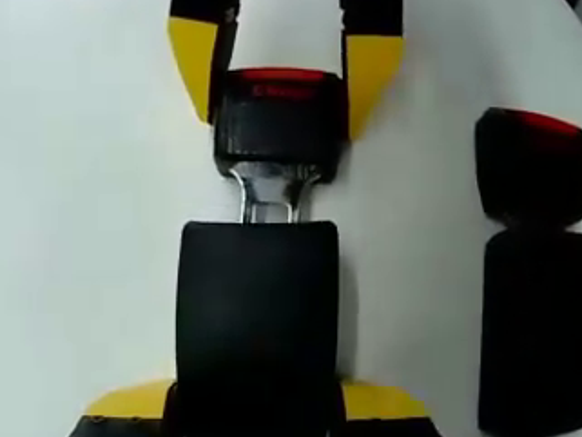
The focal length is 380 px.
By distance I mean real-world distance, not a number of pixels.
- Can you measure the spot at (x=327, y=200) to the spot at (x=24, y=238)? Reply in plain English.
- ~14.4 cm
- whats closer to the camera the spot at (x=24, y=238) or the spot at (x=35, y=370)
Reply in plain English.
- The spot at (x=35, y=370), I think.
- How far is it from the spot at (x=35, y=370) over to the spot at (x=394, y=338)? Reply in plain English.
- Somewhere around 15.0 cm.
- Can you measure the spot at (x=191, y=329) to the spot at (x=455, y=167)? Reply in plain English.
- About 12.6 cm apart.
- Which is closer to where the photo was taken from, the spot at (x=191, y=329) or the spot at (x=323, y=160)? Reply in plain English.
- The spot at (x=191, y=329) sits closer.
